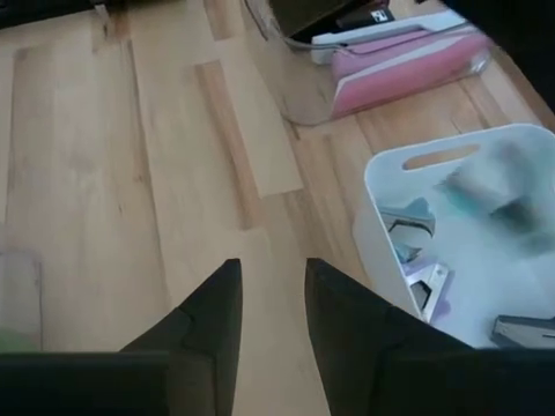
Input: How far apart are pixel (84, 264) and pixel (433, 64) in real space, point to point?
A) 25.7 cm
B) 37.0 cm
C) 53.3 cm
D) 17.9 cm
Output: B) 37.0 cm
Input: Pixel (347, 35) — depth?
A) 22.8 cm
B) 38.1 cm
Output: B) 38.1 cm
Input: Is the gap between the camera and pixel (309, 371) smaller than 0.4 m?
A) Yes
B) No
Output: A) Yes
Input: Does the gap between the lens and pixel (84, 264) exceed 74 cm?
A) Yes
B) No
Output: B) No
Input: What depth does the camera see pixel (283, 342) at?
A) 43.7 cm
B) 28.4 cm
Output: B) 28.4 cm
